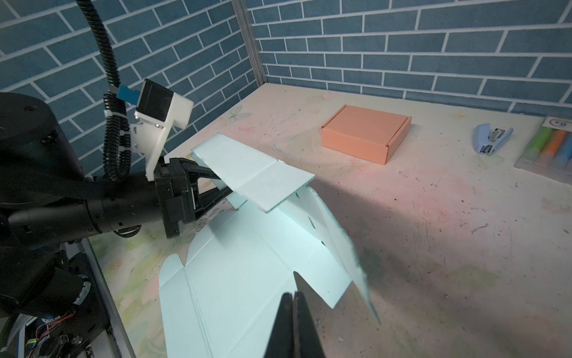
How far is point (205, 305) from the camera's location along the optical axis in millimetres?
230

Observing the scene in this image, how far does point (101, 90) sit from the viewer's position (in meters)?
0.515

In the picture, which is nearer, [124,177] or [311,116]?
[124,177]

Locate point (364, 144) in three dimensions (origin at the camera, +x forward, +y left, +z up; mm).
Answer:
(400, -147, 78)

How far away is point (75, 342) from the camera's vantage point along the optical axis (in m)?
0.293

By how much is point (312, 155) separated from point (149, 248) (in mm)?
382

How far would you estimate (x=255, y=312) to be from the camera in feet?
0.667

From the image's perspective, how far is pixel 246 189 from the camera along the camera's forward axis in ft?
0.451

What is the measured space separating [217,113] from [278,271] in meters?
0.713

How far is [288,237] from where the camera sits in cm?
24.2

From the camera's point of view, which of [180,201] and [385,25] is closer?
[180,201]

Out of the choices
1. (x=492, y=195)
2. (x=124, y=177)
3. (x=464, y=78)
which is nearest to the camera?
(x=124, y=177)

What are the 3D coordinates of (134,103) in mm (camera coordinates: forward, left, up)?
(202, 157, 78)

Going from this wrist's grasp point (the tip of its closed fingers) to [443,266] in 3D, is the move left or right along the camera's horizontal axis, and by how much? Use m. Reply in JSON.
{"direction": "right", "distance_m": 0.202}

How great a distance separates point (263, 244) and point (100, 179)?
0.588 feet

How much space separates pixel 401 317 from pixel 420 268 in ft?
0.222

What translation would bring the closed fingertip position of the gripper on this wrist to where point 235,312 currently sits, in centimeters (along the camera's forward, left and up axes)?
(11.6, 5.7, -7.2)

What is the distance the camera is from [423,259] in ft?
0.909

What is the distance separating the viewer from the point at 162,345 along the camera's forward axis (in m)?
0.279

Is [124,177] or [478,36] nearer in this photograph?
[124,177]

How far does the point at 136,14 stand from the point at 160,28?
2.25 inches

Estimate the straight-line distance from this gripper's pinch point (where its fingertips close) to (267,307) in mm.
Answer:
126

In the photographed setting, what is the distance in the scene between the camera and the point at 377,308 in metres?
0.252

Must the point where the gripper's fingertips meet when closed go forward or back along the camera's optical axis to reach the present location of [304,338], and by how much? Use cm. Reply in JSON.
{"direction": "back", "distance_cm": 2.8}

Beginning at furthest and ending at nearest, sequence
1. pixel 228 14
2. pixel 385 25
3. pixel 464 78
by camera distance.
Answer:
pixel 228 14 > pixel 385 25 > pixel 464 78

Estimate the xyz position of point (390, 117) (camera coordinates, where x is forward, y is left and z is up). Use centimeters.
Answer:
(42.2, -20.9, 13.6)
